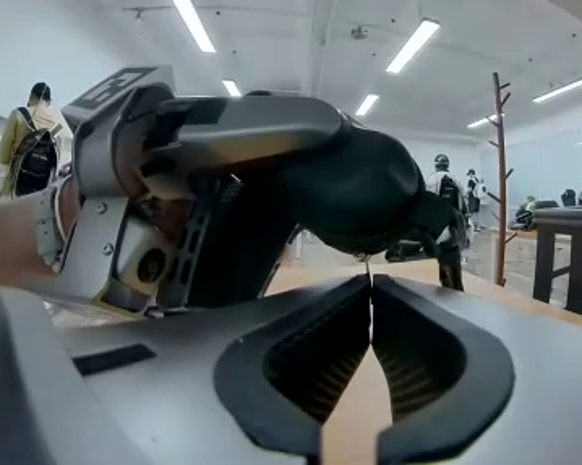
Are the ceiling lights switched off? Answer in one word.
No

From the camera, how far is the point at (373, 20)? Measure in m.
That's 2.63 m.

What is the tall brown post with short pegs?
It looks like a coat rack.

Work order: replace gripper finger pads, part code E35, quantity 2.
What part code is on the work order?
The part code is E35.

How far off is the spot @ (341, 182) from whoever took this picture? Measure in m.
Around 0.11 m.

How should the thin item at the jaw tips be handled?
Pinch it gently with just the tips so that it doesn't bend or slip.

